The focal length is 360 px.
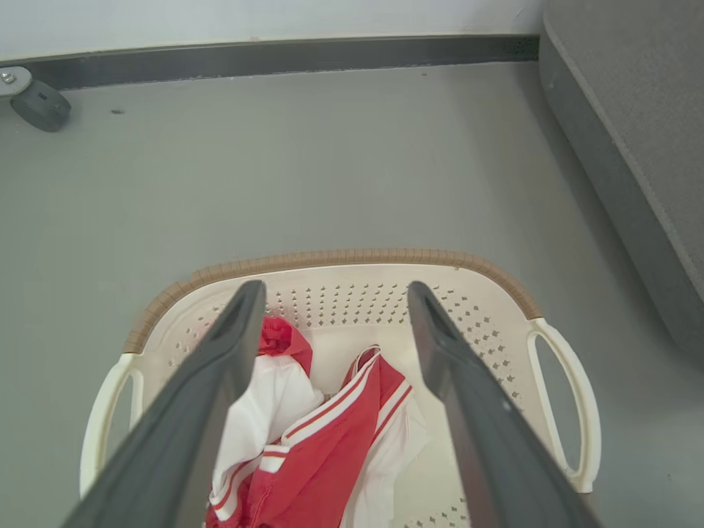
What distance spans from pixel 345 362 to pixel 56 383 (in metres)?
0.30

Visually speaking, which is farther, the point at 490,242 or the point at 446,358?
the point at 490,242

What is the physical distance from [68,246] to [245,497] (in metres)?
0.34

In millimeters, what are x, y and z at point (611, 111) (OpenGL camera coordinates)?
(298, 175, -417)

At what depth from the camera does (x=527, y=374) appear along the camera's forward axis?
0.28 m

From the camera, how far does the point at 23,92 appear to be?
0.40 m

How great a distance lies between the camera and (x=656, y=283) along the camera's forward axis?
403mm

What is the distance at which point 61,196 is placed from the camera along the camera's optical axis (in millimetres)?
410

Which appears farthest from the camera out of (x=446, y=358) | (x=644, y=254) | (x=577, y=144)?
(x=577, y=144)

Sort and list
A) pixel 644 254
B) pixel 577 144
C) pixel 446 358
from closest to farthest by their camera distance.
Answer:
pixel 446 358 → pixel 644 254 → pixel 577 144

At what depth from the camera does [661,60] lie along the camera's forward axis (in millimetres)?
357

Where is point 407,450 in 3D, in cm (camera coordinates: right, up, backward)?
(5.6, -18.5, -34.5)

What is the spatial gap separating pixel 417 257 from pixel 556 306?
0.877ft

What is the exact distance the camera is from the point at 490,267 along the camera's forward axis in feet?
0.97

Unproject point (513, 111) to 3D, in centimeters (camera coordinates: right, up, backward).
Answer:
(25.3, 23.8, -57.1)

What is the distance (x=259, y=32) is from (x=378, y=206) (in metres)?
0.29

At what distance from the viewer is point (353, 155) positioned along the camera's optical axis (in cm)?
49.6

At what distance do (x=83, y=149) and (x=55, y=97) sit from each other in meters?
0.07

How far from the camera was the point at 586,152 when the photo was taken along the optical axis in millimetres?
473

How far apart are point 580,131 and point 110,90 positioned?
25.10 inches

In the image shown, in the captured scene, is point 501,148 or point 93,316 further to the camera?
point 501,148

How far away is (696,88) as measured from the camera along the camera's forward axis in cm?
33.2

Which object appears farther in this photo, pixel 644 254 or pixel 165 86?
pixel 165 86
